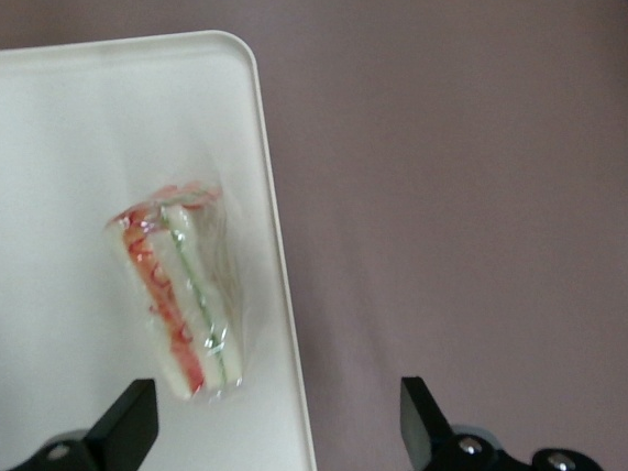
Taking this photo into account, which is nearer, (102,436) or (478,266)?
(102,436)

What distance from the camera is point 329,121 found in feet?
1.117

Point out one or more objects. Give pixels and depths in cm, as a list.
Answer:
- sandwich (178, 303): 23.5 cm
- cream tray (52, 171): 31.6 cm

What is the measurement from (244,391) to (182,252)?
12.9cm

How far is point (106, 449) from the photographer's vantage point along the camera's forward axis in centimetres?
10.5

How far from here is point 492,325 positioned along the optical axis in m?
0.324

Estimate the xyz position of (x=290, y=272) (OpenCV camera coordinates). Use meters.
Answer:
(-0.017, 0.028, 0.318)

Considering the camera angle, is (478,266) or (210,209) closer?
(210,209)

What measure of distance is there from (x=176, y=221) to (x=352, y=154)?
166 millimetres

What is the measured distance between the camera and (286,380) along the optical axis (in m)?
0.304

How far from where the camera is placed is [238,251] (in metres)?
0.316

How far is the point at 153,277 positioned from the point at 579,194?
332 millimetres

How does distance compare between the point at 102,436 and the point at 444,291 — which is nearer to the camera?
the point at 102,436

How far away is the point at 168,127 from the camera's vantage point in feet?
1.079

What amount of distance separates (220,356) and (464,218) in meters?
0.211

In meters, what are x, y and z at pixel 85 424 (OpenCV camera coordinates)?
(-0.158, 0.130, 0.288)

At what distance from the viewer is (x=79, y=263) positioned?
30.6 cm

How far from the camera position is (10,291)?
299 mm
